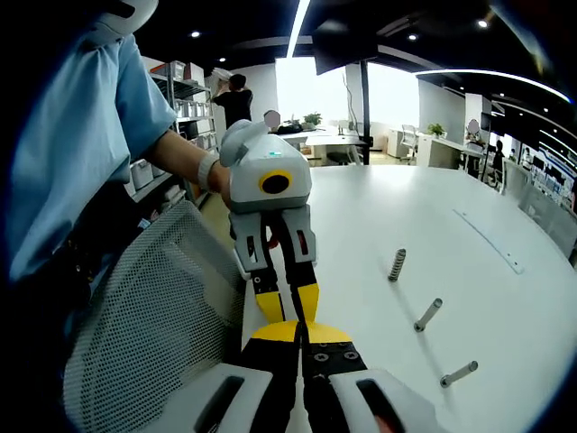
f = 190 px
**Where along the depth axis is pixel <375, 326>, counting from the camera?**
The depth is 20.8 cm.

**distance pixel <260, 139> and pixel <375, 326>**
Roughly 24.8 cm in a straight line.

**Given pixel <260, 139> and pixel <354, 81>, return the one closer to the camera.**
Pixel <260, 139>, by the look of it.

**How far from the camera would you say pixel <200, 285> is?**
Looks like 25.1 cm.

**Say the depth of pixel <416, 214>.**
It's roughly 42.4 cm from the lens.

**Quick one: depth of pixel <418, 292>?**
Maybe 23.8 cm.

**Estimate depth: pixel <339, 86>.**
330.8 cm from the camera.

